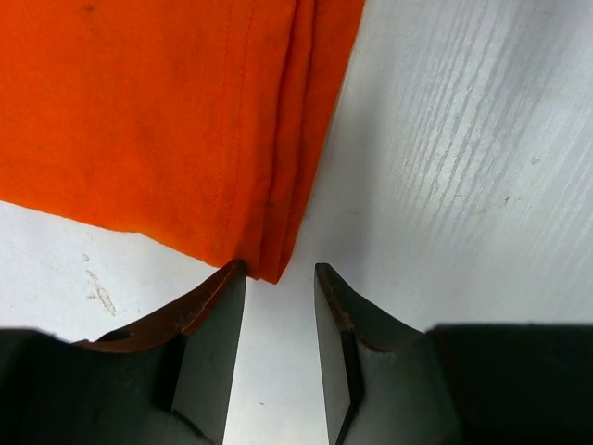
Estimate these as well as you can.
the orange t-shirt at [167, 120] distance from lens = 13 centimeters.
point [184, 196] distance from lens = 15 centimeters.
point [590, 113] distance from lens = 11 centimeters.
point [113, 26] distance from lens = 12 centimeters.
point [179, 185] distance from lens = 14 centimeters.
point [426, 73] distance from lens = 12 centimeters.
